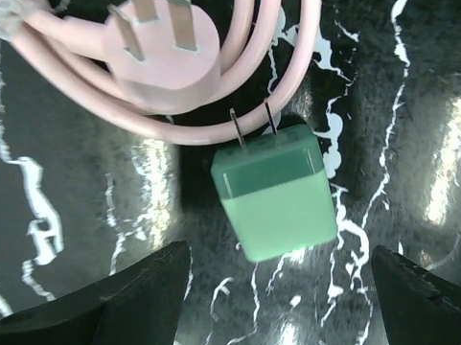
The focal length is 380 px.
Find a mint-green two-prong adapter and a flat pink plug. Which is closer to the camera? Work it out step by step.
Mint-green two-prong adapter: pixel (276, 195), depth: about 13.9 cm
Flat pink plug: pixel (161, 55), depth: about 11.6 cm
Comparison: 11.6 < 13.9
Closer: flat pink plug
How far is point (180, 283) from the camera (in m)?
0.140
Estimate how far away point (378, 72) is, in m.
0.150
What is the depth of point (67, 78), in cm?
12.8
